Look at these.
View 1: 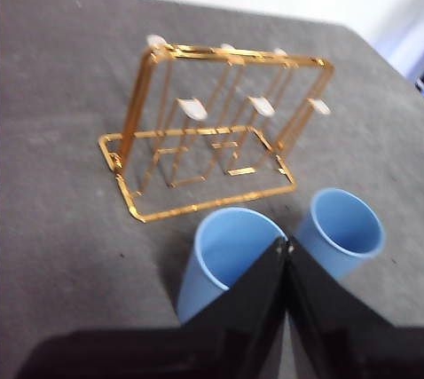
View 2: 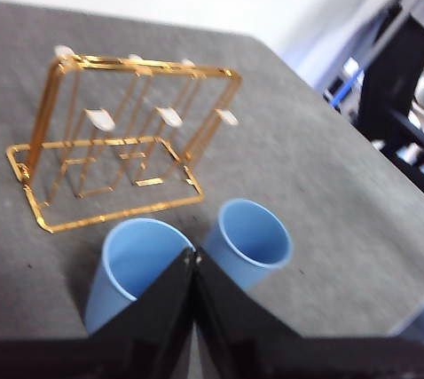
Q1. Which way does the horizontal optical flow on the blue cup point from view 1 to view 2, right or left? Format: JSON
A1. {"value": "left"}

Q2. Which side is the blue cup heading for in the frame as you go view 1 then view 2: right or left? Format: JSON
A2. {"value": "left"}

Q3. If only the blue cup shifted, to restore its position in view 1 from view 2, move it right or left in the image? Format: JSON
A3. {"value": "right"}

